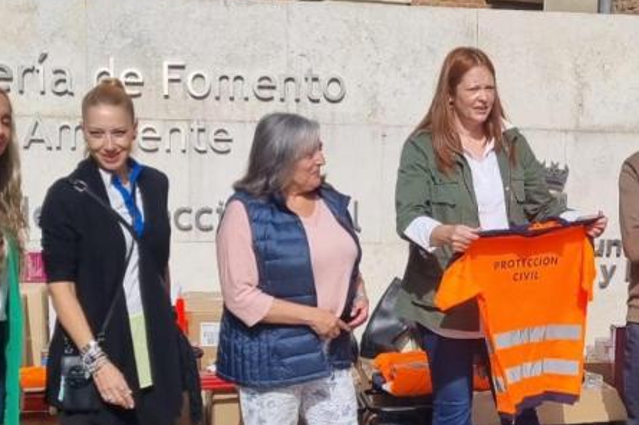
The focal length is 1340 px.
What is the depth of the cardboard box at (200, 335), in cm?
655.1
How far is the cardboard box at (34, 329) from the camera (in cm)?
623.2
